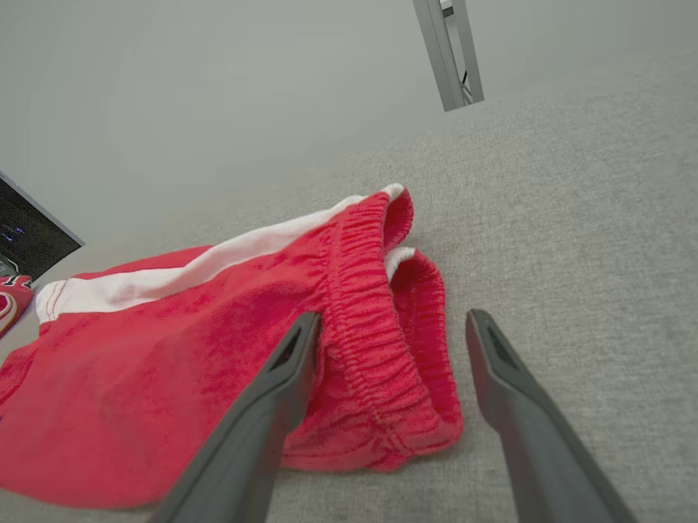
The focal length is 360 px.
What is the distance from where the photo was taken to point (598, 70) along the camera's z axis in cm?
26.2

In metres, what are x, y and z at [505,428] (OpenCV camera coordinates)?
(0.033, 0.035, 0.070)

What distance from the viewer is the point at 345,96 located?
616mm

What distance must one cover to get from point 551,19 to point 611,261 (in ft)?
1.693

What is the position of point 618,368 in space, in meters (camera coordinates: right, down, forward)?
(0.083, 0.033, 0.099)

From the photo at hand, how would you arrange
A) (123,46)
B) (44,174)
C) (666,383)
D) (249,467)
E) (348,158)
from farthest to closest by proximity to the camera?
(44,174)
(123,46)
(348,158)
(666,383)
(249,467)

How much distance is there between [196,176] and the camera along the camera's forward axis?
781mm

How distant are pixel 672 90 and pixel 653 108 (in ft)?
0.081

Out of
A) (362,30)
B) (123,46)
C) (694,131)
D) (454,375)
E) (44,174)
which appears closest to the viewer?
(454,375)

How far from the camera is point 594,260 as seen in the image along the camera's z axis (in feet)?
0.425

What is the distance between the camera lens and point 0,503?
0.191 m

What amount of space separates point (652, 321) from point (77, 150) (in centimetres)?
97.9

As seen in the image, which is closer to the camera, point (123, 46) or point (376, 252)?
point (376, 252)

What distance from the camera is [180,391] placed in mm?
146

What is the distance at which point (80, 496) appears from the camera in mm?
159

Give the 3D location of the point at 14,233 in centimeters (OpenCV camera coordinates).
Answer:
(-122.3, -10.0, 141.4)

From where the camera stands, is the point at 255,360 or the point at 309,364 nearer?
the point at 309,364

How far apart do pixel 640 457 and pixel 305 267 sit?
0.377 ft

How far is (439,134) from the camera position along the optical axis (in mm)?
285

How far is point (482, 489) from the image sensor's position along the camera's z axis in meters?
0.095

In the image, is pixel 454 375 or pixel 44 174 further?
pixel 44 174

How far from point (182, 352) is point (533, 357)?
133 millimetres

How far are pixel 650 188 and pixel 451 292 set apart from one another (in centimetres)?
9.8
